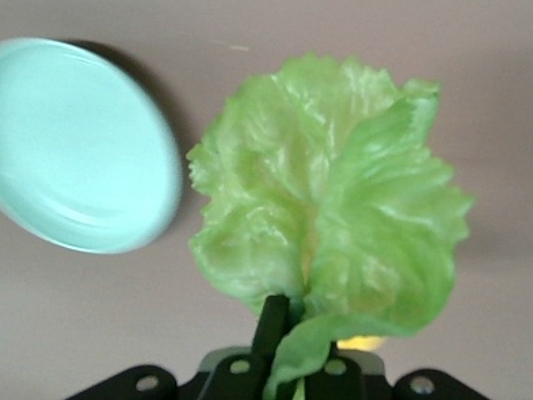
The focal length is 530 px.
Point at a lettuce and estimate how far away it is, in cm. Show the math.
Pixel: (332, 210)
Endpoints: (216, 287), (462, 194)
Size in the image = sqrt((462 - 216)^2 + (287 - 194)^2) = 263 px
Real size: about 8.8 cm
Distance from the camera = focal length * real size / size in the image = 530 * 8.8 / 263 = 17.7 cm
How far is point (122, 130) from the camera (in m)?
0.450
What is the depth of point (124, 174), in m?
0.468
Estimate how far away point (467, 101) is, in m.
0.388
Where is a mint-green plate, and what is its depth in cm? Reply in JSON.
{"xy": [65, 141], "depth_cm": 46.7}
